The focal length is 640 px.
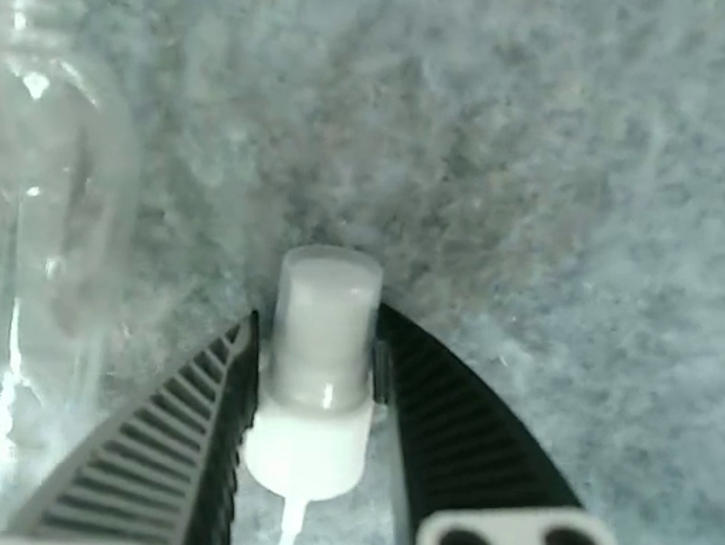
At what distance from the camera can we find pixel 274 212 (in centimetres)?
11.5

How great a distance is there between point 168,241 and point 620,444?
108 mm

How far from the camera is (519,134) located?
4.38 inches

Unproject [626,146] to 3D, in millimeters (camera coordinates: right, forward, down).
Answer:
(46, 114, -22)

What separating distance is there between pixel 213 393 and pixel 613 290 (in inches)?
3.11

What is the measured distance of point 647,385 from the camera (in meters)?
0.140

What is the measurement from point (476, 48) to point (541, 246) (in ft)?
0.129

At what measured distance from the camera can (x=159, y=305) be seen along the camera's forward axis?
0.123m

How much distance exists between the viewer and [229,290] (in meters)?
0.122

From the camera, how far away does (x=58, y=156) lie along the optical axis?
10.6 centimetres

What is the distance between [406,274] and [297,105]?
0.038 meters

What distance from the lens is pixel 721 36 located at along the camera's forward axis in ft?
0.348

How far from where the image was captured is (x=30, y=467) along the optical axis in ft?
0.459

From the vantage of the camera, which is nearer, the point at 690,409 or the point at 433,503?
the point at 433,503

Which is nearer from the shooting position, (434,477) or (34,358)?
(434,477)

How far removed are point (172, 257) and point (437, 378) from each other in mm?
53

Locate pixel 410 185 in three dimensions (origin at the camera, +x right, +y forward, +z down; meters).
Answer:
(0.009, 0.114, -0.016)

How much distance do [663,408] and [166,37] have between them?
0.410 feet

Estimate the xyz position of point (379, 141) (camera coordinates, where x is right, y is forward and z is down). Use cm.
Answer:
(0.3, 11.0, -2.3)

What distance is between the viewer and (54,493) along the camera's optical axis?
86mm
